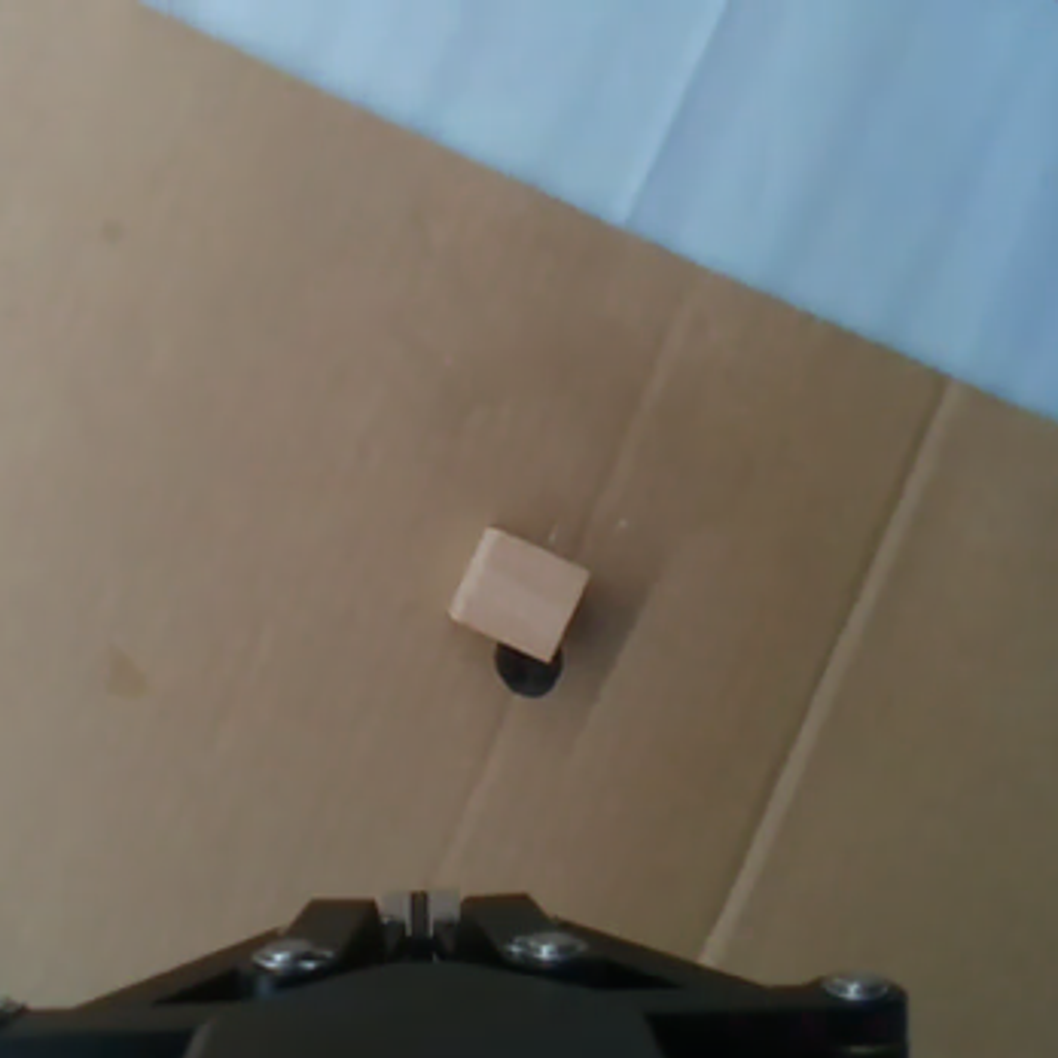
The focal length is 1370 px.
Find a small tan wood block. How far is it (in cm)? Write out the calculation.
Position in the image: (519, 593)
Opposite edges: (469, 572), (572, 618)
Size in pixels = sqrt((572 - 469)**2 + (618 - 572)**2) = 113 px
Actual size ~ 3.2 cm
Distance from the camera = focal length * actual size / size in pixels = 1370 * 3.2 / 113 = 38.8 cm
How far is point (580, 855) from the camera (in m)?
0.42
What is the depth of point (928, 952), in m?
0.43
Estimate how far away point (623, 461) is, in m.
0.42
